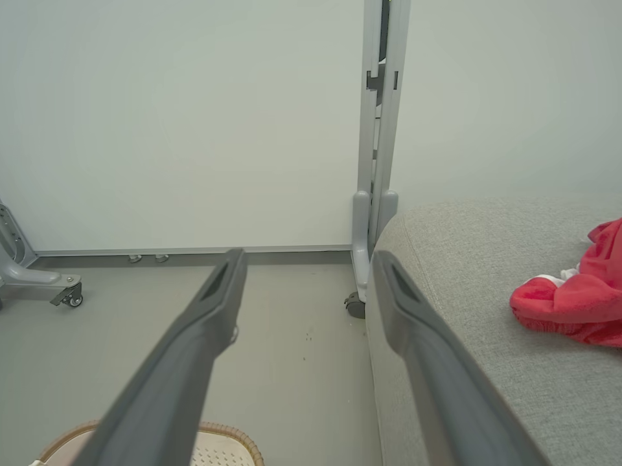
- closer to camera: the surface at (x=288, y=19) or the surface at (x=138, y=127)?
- the surface at (x=288, y=19)
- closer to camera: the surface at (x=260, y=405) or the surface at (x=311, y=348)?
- the surface at (x=260, y=405)
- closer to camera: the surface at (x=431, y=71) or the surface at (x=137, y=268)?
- the surface at (x=431, y=71)
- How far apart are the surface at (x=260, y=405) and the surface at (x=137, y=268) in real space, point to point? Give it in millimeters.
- around 597mm
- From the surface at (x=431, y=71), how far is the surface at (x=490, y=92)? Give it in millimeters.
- around 134mm
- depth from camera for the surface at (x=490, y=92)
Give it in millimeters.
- around 659mm
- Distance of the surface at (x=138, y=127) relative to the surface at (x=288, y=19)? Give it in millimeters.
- around 401mm
